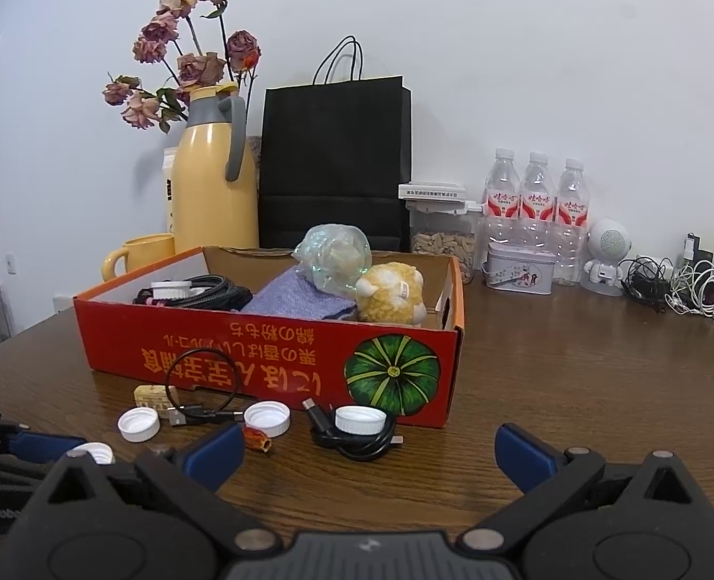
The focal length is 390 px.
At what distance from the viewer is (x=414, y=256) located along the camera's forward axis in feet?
1.44

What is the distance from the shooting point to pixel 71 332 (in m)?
0.40

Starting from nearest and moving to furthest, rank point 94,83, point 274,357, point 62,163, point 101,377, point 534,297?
point 274,357 → point 101,377 → point 534,297 → point 94,83 → point 62,163

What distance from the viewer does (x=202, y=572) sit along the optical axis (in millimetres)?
41

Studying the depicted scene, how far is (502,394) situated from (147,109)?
2.280 feet

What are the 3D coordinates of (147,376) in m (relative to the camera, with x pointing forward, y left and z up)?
(0.285, 0.176, -0.068)

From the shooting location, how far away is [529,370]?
12.60 inches

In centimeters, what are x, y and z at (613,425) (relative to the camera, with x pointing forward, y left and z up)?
(23.1, -19.3, -9.6)

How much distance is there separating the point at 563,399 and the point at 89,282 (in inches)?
49.53

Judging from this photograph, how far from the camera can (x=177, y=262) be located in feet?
1.44

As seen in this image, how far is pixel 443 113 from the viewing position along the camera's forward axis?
64.7cm

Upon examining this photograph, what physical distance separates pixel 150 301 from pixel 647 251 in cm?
80.5

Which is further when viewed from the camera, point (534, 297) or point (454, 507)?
point (534, 297)

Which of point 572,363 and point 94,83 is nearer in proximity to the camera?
point 572,363

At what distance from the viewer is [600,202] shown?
60.4 centimetres

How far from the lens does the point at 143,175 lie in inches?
33.62

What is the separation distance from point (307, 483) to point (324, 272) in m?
0.17

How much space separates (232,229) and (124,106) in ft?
2.15

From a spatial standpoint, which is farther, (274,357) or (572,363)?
(572,363)

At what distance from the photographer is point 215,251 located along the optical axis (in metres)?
0.49

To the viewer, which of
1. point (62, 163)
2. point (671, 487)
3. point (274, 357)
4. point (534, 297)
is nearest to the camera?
point (671, 487)

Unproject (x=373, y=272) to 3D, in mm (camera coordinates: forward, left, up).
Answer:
(307, -13, 14)

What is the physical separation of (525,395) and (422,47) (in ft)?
2.10
